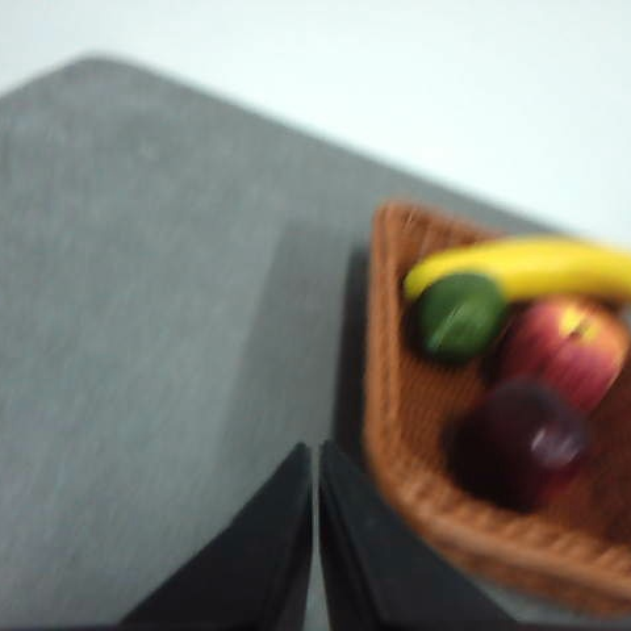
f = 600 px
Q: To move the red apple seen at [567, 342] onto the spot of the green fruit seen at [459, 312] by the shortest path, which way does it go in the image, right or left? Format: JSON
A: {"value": "left"}
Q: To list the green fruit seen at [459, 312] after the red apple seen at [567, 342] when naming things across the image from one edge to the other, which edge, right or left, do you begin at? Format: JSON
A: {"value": "right"}
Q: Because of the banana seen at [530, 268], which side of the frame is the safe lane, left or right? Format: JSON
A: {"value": "left"}
